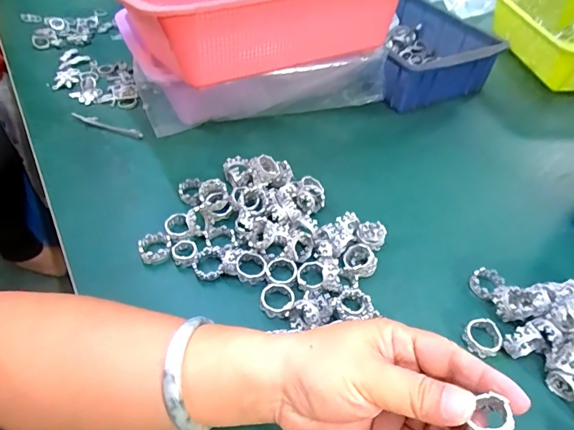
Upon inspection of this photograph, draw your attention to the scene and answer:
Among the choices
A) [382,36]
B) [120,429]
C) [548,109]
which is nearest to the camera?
[120,429]

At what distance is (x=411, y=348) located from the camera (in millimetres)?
226

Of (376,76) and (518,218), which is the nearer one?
(518,218)

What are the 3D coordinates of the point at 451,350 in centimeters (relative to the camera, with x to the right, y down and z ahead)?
(8.8, 7.3, 21.8)

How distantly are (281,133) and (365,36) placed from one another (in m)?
0.145

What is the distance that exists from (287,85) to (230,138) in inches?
3.69

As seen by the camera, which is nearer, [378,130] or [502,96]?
[378,130]

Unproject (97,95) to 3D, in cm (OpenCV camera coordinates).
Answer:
(-24.6, -15.6, 52.7)

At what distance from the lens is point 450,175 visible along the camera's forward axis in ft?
1.527

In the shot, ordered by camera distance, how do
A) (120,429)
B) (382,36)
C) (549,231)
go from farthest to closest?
(382,36) > (549,231) > (120,429)

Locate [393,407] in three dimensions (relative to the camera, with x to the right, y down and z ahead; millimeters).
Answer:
(54, 97, 204)

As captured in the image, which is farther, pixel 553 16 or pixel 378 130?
pixel 553 16

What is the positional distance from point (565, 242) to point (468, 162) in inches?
5.28

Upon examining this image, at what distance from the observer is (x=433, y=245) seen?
0.399 m

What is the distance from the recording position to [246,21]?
0.372 m

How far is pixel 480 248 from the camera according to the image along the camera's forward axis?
0.399m

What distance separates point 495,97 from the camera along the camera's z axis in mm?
586

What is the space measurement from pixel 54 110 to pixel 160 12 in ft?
0.823

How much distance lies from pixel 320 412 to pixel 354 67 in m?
0.399

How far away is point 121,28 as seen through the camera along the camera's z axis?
0.517 meters

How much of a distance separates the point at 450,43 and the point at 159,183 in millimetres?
494

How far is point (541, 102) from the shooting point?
1.934ft

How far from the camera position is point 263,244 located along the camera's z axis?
0.354 metres
